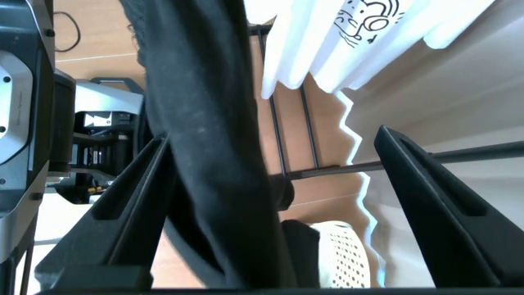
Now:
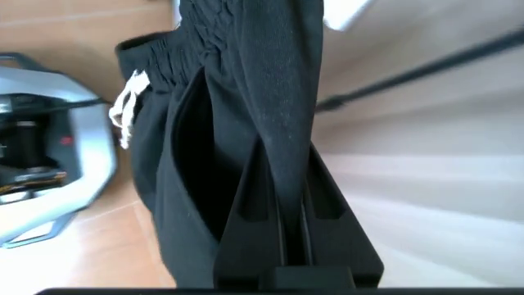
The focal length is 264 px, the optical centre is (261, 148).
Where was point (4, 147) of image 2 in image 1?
[100, 154]
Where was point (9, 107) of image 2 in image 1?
[110, 122]
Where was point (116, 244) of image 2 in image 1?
[173, 258]
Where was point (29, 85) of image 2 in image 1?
[130, 105]
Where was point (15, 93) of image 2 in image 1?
[118, 110]
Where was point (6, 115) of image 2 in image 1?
[107, 128]
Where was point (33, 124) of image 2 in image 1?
[126, 138]
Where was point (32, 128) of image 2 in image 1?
[124, 141]
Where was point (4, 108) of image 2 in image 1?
[107, 122]
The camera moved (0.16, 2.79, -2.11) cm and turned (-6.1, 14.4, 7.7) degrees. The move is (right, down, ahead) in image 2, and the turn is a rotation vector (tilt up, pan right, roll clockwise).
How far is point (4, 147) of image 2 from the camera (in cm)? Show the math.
Match in image 1: (100, 154)
Lens distortion: too large to triangulate
Estimated depth ≈ 79.0 cm
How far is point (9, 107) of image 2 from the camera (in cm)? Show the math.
Match in image 1: (110, 122)
Lens distortion: too large to triangulate
Estimated depth ≈ 81.6 cm
